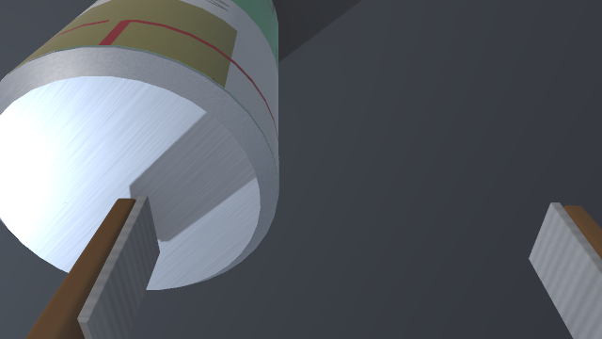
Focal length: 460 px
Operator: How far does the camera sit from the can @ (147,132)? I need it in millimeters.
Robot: Looking through the camera, the can @ (147,132) is about 92 millimeters away.
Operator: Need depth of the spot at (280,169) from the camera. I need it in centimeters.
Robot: The spot at (280,169) sits 25 centimeters from the camera.
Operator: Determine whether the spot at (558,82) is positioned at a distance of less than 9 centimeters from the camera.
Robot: Nope.
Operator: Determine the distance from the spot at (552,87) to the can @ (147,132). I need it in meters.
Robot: Going straight from the spot at (552,87) to the can @ (147,132) covers 0.21 meters.
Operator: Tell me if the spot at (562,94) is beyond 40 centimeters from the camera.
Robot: Nope.
